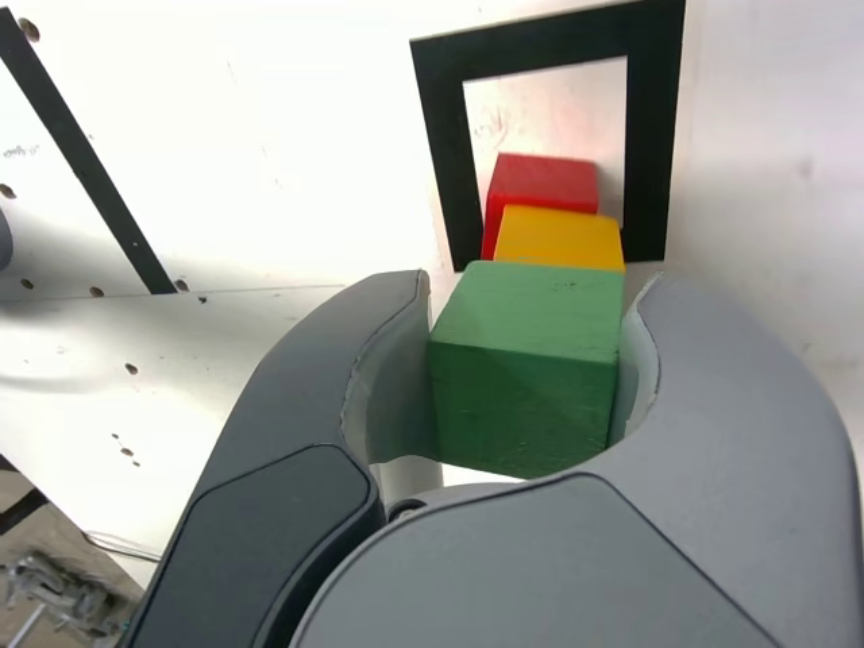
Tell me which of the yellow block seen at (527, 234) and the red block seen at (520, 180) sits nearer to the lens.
The yellow block
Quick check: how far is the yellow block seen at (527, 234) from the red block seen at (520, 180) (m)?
0.037 m
